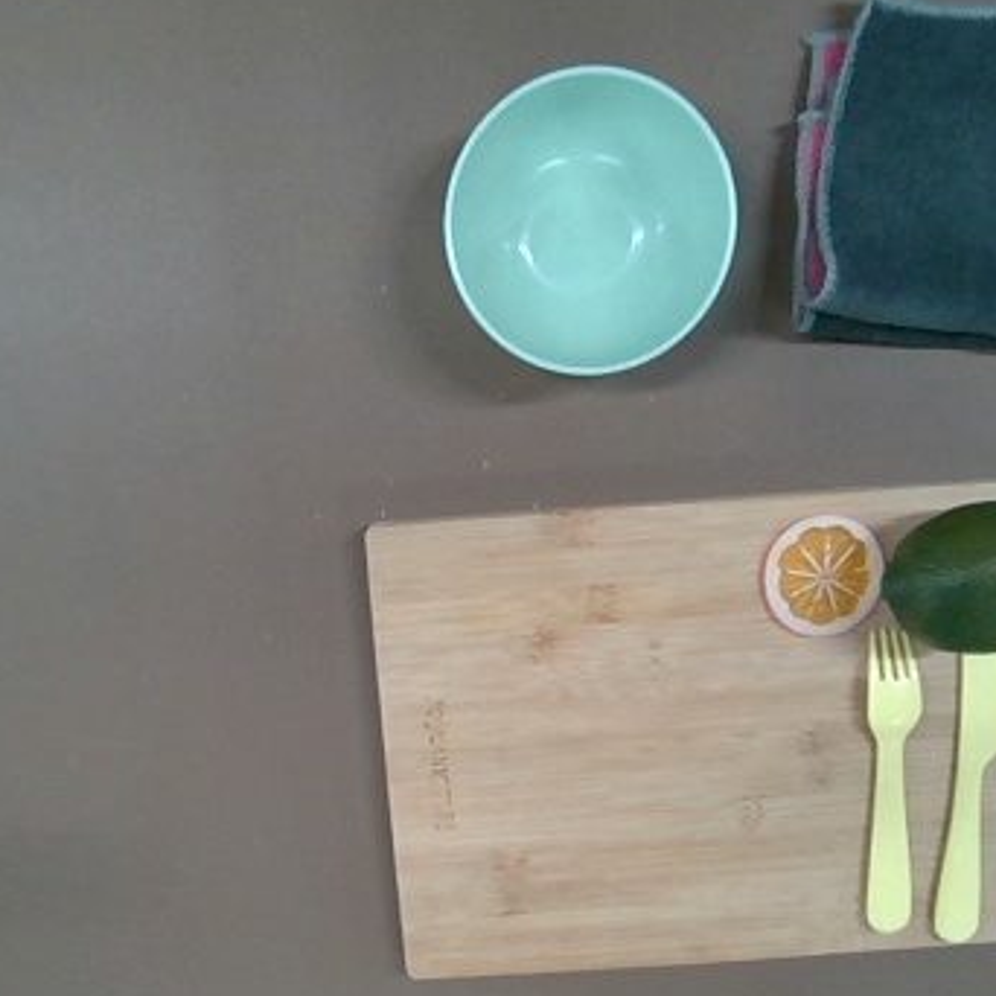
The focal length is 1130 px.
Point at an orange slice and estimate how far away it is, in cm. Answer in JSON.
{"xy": [825, 557], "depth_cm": 52.9}
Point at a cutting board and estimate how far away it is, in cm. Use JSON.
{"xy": [630, 767], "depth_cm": 56.0}
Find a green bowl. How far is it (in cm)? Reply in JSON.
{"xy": [592, 193], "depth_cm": 49.2}
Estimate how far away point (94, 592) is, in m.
0.557
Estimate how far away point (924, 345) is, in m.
0.520
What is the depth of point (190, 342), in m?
0.528
